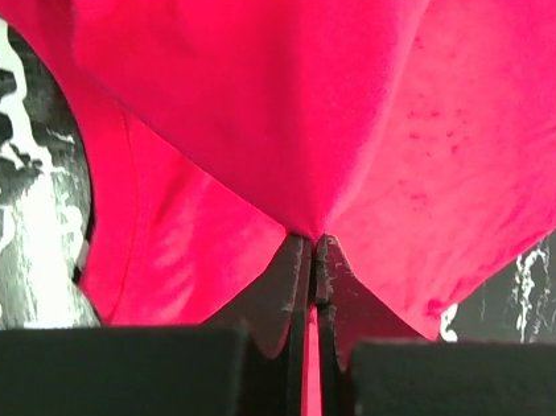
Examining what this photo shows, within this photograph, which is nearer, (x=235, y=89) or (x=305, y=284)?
(x=305, y=284)

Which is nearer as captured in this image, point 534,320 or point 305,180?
point 305,180

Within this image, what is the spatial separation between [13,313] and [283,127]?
14.9cm

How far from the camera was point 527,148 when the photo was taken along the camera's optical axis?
460mm

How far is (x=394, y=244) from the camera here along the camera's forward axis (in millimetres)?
374

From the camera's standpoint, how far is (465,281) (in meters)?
0.446

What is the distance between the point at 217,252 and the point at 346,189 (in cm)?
13.4

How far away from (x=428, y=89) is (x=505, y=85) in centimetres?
10.5

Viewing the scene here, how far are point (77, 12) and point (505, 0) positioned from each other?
33.3 centimetres

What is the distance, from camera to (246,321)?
8.5 centimetres

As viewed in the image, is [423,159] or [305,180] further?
[423,159]

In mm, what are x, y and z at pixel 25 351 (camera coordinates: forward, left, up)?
(35, 16, -9)

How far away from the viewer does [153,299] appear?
0.861 feet

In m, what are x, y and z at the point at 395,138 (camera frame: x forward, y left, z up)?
(0.349, -0.081, 0.048)

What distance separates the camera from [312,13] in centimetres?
18.5

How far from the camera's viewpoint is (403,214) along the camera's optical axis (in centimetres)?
37.3

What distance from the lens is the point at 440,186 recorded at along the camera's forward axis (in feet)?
1.287
